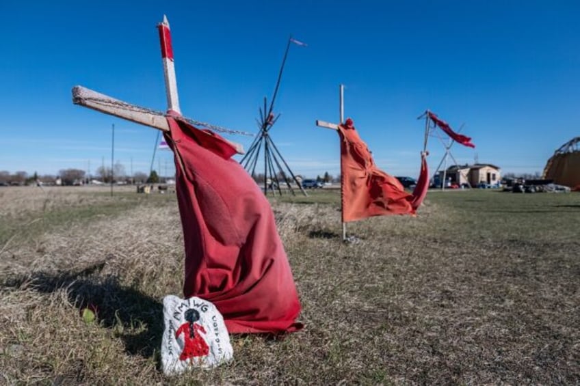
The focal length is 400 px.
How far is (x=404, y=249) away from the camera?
773 centimetres

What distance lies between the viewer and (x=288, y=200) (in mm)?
18656

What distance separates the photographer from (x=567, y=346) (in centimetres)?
333

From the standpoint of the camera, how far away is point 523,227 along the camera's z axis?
1108cm

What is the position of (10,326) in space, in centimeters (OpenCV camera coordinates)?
(-215, 103, 310)

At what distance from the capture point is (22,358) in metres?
2.79

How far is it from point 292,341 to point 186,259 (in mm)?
1115

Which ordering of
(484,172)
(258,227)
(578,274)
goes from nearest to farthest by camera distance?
(258,227), (578,274), (484,172)

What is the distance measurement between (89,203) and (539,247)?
1941cm

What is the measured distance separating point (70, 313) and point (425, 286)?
13.1 feet

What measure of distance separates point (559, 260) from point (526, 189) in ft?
101

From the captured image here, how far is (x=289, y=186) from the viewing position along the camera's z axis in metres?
18.4

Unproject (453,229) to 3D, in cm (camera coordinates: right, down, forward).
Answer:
(443, 98, 1095)

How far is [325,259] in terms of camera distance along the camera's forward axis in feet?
22.3

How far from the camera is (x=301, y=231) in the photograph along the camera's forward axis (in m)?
9.01

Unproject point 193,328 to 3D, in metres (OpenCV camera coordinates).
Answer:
(-0.68, 0.96, 2.85)

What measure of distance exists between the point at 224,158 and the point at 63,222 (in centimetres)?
1027

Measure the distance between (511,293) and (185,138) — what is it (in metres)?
4.23

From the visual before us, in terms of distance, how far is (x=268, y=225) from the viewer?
321 cm

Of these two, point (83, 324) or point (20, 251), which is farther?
point (20, 251)

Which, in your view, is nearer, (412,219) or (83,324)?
(83,324)

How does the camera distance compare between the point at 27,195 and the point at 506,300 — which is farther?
the point at 27,195

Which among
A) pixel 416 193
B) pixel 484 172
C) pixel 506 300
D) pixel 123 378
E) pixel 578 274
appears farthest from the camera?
pixel 484 172
